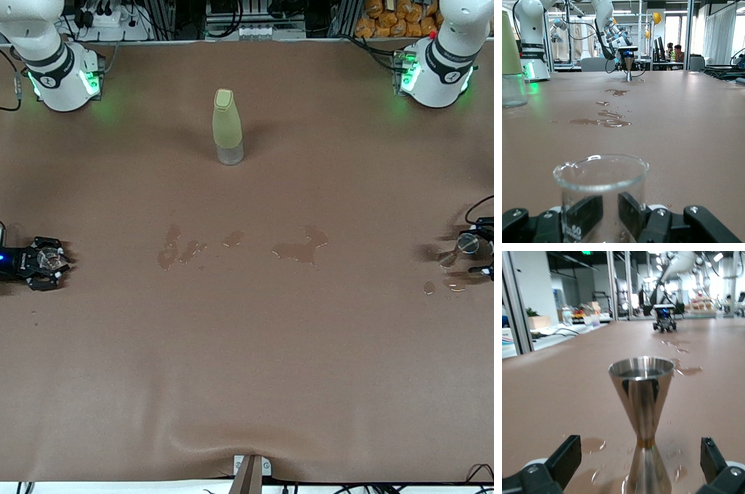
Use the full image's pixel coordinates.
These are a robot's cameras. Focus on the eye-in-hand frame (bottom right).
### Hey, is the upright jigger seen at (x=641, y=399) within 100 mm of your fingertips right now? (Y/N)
Y

